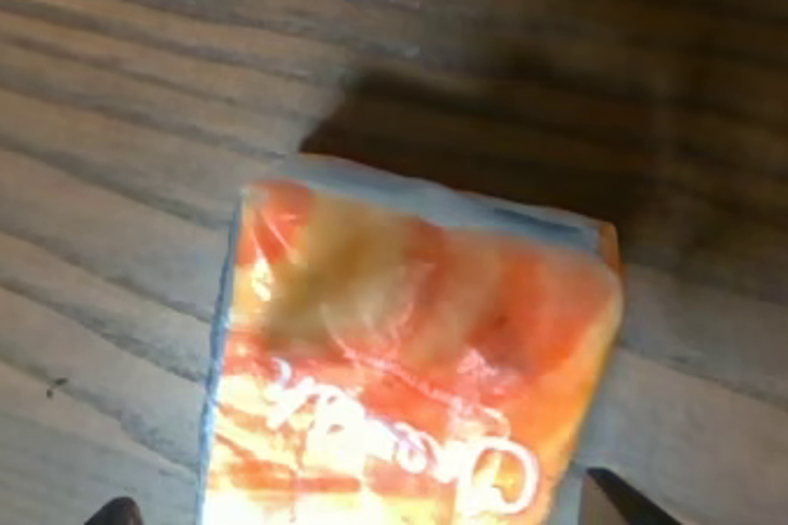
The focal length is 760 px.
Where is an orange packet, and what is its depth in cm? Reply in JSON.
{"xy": [420, 311], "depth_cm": 9.8}
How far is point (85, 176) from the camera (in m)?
0.141
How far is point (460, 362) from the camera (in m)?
0.098
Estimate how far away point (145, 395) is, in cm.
15.3
